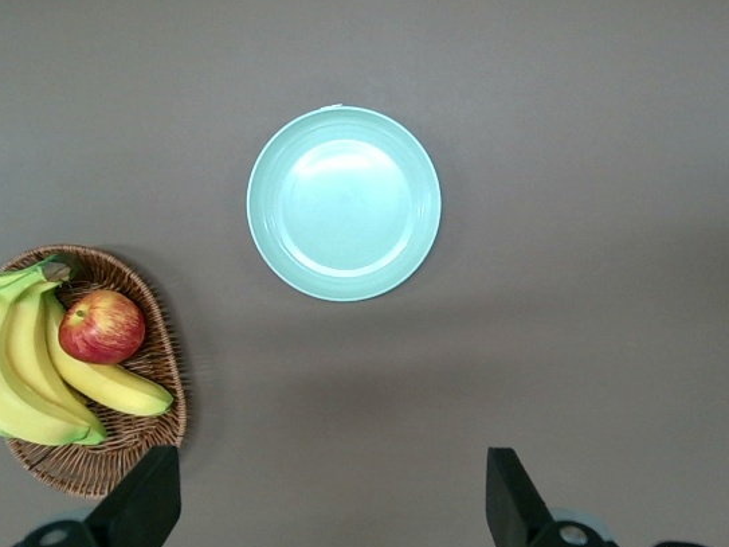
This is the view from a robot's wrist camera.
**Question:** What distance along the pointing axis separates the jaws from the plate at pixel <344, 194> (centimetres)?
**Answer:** Close to 39.2 cm.

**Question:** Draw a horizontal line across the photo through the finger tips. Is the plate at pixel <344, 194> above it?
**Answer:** Yes.

